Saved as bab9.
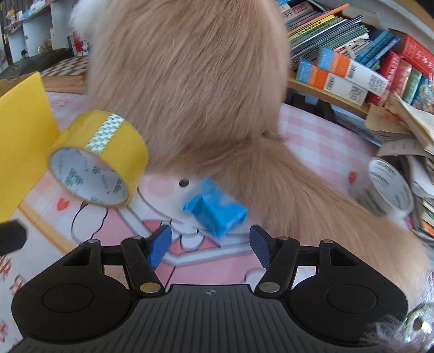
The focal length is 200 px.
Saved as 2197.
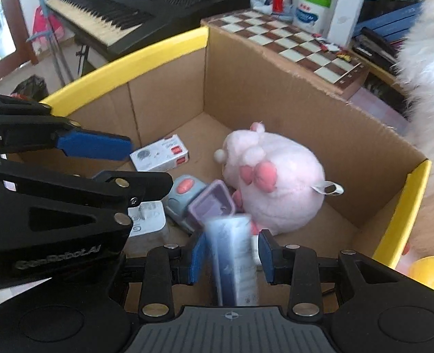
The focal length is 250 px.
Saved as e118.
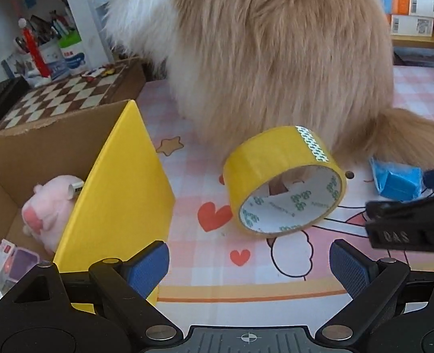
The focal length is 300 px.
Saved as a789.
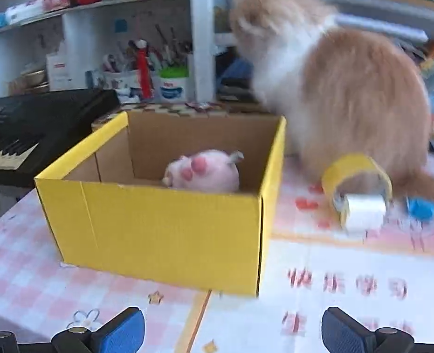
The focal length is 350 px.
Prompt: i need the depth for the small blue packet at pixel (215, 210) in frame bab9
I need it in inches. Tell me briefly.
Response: It's about 6.0 in away.

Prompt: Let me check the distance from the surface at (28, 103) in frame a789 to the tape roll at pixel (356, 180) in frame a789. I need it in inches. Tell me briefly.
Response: About 33.2 in.

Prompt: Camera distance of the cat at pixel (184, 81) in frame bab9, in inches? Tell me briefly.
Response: I'd say 5.7 in.

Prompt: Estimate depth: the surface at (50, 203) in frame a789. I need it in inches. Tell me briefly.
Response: Depth: 13.2 in.

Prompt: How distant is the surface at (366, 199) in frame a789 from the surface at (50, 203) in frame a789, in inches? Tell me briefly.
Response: It's about 14.5 in.

